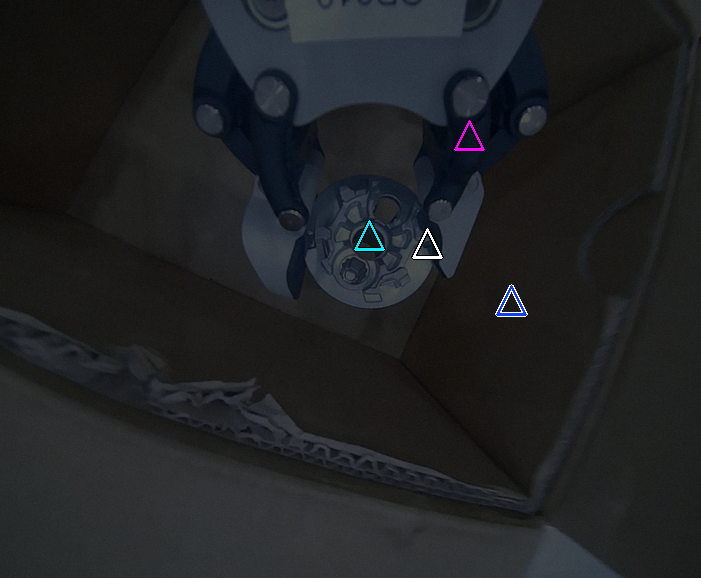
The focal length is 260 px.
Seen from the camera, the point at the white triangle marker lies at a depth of 4.2 inches.
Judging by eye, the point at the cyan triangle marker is 4.2 inches from the camera.
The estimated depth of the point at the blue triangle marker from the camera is 6.2 inches.
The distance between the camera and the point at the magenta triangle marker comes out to 2.6 inches.
